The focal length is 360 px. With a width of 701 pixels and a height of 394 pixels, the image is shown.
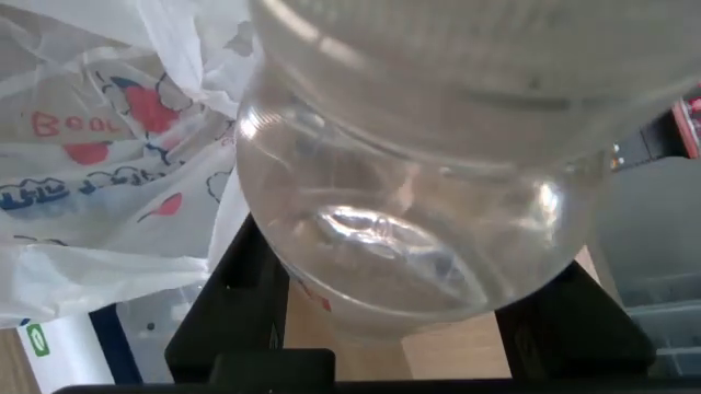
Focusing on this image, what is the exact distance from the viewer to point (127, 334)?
0.603 ft

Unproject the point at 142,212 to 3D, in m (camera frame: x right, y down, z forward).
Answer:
(-0.125, 0.012, 0.216)

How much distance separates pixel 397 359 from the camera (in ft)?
1.479

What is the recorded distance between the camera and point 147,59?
0.289m

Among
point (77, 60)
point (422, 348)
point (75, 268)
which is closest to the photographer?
point (75, 268)

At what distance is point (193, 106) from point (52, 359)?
199mm

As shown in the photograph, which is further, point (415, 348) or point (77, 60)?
point (415, 348)

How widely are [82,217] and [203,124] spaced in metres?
0.118

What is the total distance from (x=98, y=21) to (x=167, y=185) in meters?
0.136

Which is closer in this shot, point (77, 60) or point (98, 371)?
point (98, 371)

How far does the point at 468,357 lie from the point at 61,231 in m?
0.411

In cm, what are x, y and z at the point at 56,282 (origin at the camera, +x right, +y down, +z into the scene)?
(-11.9, 3.7, 14.4)

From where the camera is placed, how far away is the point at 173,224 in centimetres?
20.1

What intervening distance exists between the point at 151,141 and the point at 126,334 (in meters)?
0.153

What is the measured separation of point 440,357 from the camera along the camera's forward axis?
43.7 cm

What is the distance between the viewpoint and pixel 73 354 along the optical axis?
169 mm

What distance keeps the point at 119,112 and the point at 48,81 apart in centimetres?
4.4

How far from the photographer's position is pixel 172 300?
204mm

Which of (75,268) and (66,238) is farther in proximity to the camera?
(66,238)

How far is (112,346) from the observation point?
18.0 cm

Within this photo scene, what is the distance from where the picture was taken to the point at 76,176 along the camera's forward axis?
9.10 inches

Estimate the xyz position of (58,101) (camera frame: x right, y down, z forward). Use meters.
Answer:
(-0.197, -0.063, 0.241)

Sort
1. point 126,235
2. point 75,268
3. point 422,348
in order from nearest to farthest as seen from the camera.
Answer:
point 75,268 < point 126,235 < point 422,348
